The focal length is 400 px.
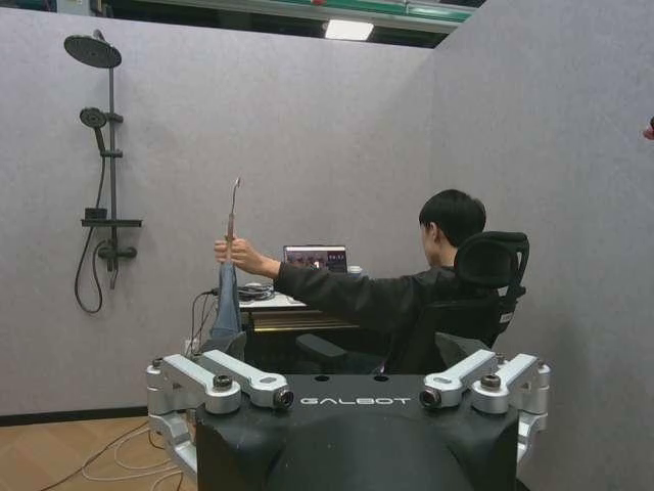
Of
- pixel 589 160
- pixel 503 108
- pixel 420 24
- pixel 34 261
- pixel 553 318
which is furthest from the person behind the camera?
pixel 420 24

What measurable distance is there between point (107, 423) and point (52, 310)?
2.286 feet

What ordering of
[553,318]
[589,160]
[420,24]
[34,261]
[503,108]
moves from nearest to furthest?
[589,160]
[553,318]
[503,108]
[34,261]
[420,24]

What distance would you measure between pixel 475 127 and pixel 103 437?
2495 millimetres

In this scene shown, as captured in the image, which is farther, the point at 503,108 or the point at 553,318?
the point at 503,108

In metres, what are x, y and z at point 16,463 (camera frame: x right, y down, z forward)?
(-1.424, 1.006, 1.854)

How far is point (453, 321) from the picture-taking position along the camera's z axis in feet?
3.546

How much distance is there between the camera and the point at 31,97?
2.062 meters

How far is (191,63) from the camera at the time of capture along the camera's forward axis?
2189mm

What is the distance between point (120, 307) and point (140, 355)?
0.979 ft

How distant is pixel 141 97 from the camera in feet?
7.079

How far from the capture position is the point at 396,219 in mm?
2479

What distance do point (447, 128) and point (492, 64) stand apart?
1.513 feet

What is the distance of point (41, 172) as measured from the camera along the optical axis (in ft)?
6.880

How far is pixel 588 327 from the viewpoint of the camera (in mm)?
1322

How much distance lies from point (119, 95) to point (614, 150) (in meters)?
2.258

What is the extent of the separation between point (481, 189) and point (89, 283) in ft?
6.970

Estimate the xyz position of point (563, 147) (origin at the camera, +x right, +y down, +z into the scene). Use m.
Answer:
(0.870, -0.362, 1.432)

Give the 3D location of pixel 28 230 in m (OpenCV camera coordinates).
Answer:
(-1.564, -0.092, 2.107)

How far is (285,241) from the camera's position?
7.748 ft

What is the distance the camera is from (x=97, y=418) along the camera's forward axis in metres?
2.244

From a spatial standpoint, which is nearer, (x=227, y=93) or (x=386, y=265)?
(x=227, y=93)

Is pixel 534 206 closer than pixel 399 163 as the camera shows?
Yes
